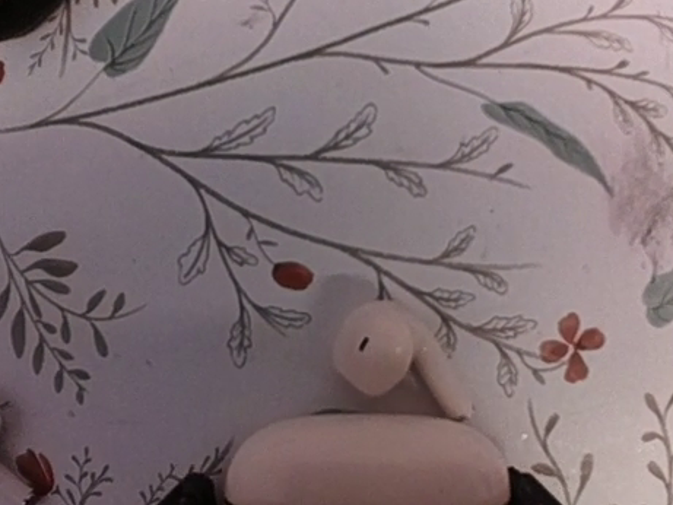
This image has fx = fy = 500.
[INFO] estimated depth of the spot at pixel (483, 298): 0.100m
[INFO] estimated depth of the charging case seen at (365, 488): 0.076m
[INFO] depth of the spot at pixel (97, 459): 0.098m
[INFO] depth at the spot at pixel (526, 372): 0.098m
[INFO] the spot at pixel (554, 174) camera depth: 0.102m
